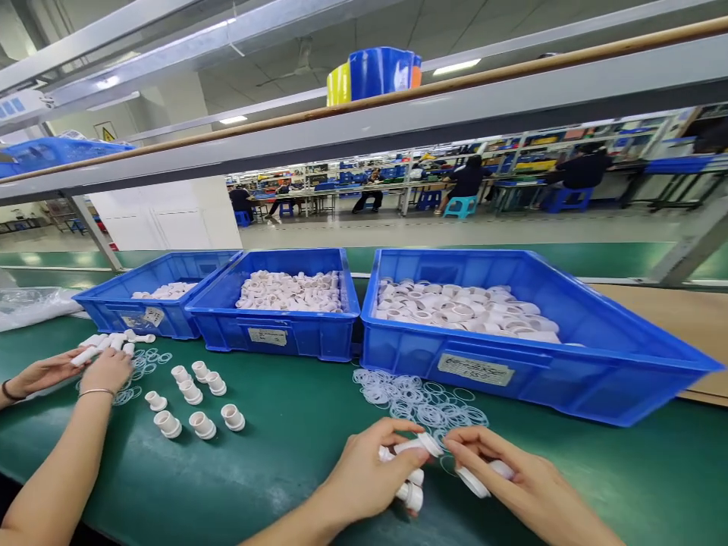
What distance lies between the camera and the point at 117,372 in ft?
1.093

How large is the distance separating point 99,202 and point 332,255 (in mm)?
3025

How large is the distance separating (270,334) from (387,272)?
1.691 feet

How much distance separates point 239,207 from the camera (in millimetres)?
4748

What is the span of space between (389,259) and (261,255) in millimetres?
431

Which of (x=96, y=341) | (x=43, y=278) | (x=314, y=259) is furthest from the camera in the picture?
(x=43, y=278)

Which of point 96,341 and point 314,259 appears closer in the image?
point 96,341

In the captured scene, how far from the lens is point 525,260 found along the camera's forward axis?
82.7 centimetres

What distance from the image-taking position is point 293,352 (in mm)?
514

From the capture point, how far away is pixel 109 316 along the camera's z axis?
0.451m

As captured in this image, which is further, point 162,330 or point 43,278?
point 43,278

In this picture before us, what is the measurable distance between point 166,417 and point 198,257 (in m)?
0.776

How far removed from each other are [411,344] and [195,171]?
90.0 centimetres

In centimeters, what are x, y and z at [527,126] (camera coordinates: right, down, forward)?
(33.7, -44.2, 73.2)

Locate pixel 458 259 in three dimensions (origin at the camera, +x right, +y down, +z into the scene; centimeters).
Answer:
(24.8, -5.3, 86.2)

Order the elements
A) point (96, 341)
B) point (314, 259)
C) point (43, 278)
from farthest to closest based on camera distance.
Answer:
point (43, 278)
point (314, 259)
point (96, 341)

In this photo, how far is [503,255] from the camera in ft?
2.821

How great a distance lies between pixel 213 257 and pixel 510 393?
92.5 cm

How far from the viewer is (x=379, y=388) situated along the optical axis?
472 millimetres

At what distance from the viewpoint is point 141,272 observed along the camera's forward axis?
636 mm

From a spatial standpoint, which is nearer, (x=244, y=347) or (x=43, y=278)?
(x=244, y=347)

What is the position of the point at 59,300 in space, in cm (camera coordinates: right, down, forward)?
(-103.9, 13.4, 50.5)

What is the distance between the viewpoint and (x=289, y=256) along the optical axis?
0.826m
